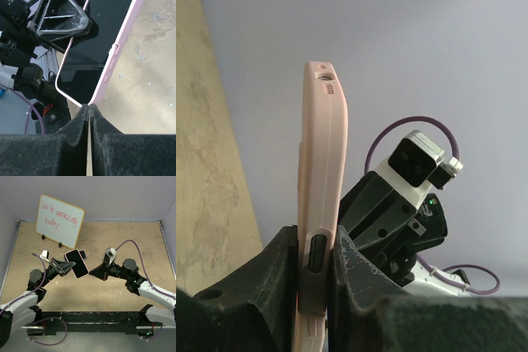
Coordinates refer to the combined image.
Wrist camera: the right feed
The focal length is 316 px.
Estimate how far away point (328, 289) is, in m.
0.111
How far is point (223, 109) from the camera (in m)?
0.736
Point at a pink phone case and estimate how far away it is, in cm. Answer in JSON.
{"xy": [321, 161], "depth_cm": 9.3}
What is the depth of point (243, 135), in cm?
80.6
